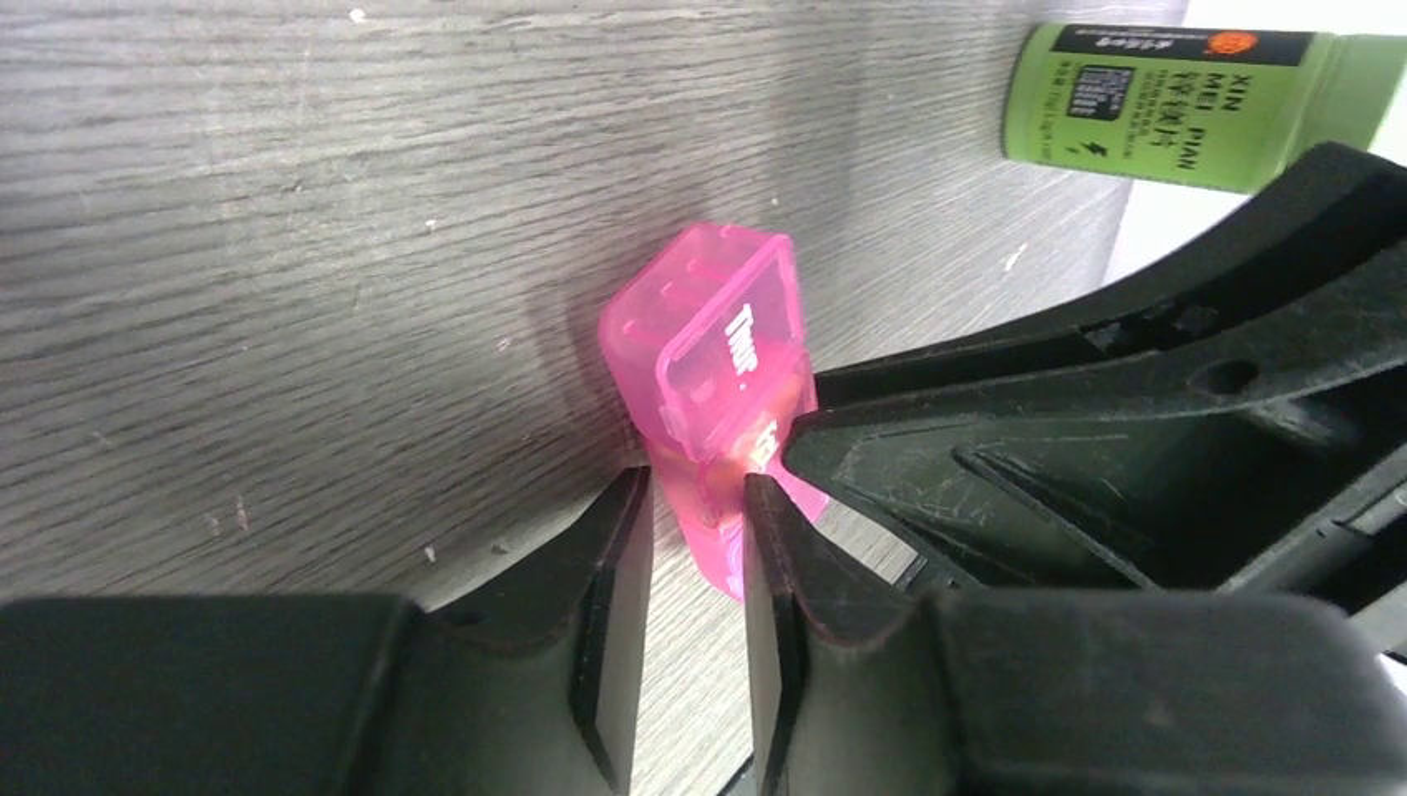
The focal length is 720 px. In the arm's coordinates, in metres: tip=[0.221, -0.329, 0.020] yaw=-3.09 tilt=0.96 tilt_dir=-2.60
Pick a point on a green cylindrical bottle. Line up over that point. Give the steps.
Green cylindrical bottle: at (1193, 106)
Spot straight below the gripper: (687, 487)
Error right in the picture ≈ 0.186 m
Error up in the picture ≈ 0.066 m
Picture right, in the arm's axes = (cos(yaw), sin(yaw)) = (cos(-3.09), sin(-3.09)) = (-0.999, -0.052)
Picture up, in the arm's axes = (-sin(yaw), cos(yaw)) = (0.052, -0.999)
Move = error right × picture right + error up × picture up = 0.186 × (-0.999, -0.052) + 0.066 × (0.052, -0.999) = (-0.182, -0.076) m
New position = tip + move = (0.221, -0.329) + (-0.182, -0.076) = (0.039, -0.405) m
Length of the move = √((-0.182)² + (-0.076)²) = 0.197 m
Lined up before the move (within 0.02 m)? 0.197 ≥ 0.02, so no
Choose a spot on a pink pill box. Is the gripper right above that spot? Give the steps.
Pink pill box: at (701, 330)
Spot straight below the gripper: (687, 487)
Error right in the picture ≈ -0.008 m
Error up in the picture ≈ 0.040 m
Picture right, in the arm's axes = (cos(yaw), sin(yaw)) = (cos(-3.09), sin(-3.09)) = (-0.999, -0.052)
Picture up, in the arm's axes = (-sin(yaw), cos(yaw)) = (0.052, -0.999)
Move = error right × picture right + error up × picture up = -0.008 × (-0.999, -0.052) + 0.040 × (0.052, -0.999) = (0.010, -0.040) m
New position = tip + move = (0.221, -0.329) + (0.010, -0.040) = (0.231, -0.369) m
Length of the move = √(0.010² + (-0.040)²) = 0.041 m
Lined up (within 0.02 m)? 0.041 ≥ 0.02, so no
